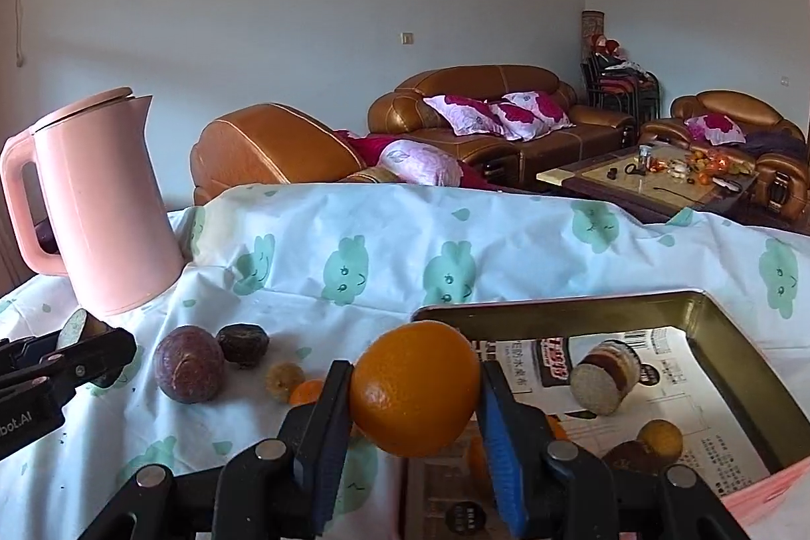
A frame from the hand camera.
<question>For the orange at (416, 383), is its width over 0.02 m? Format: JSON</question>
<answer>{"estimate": true}</answer>
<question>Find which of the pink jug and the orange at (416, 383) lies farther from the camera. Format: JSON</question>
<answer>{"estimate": "pink jug"}</answer>
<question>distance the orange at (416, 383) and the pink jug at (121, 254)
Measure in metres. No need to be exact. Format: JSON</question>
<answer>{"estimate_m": 0.37}</answer>
